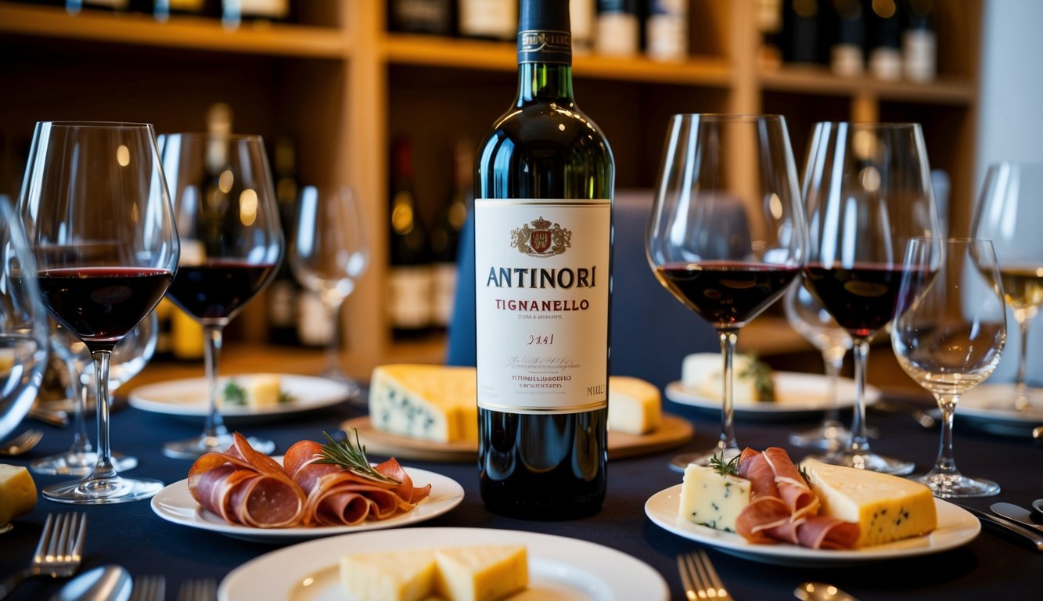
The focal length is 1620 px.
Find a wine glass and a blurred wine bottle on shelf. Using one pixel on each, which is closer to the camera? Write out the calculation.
Wine glass: at (100, 257), depth ≈ 106.5 cm
Blurred wine bottle on shelf: at (284, 275), depth ≈ 219.8 cm
Compare the depths: 106.5 < 219.8
Closer to the camera: wine glass
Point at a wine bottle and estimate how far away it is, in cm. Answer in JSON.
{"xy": [407, 252], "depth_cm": 239.8}
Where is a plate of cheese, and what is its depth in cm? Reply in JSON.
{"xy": [451, 416], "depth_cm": 119.6}
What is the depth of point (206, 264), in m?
1.260
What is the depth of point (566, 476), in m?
1.025
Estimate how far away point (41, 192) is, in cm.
104.5
